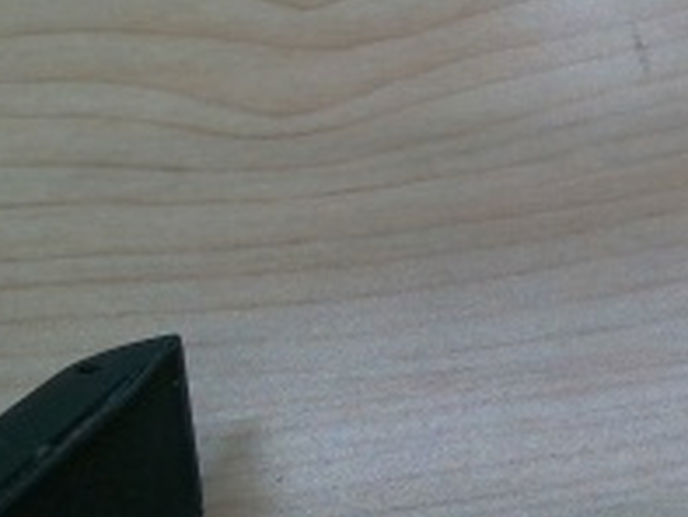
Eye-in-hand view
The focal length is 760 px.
The surface at <225, 92> sits 5.3 inches from the camera.
The segment joining the surface at <382, 61> and the wooden table at <511, 165> has a length of 1.2 inches.
The camera depth at the wooden table at <511, 165> is 4.7 inches.
The camera is separated from the surface at <515, 284> by 4.2 inches.
